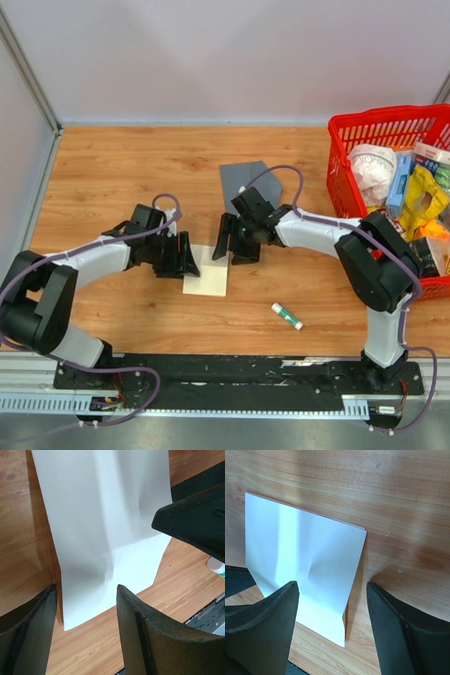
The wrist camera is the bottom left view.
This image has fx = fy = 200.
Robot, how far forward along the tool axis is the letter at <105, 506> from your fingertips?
Something like 4.1 cm.
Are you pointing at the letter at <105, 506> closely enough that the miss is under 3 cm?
No.
